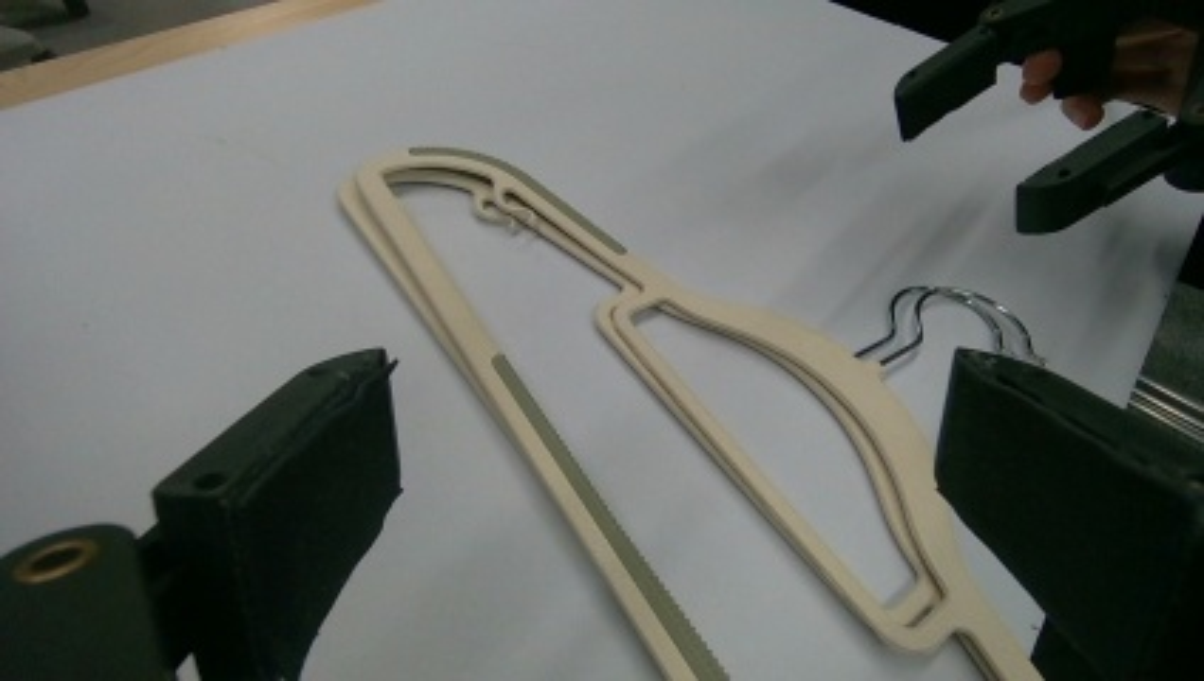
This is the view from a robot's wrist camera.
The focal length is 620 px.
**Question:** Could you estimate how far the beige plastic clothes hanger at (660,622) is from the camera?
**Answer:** around 176 millimetres

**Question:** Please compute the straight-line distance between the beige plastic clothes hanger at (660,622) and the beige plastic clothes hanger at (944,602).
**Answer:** around 86 millimetres

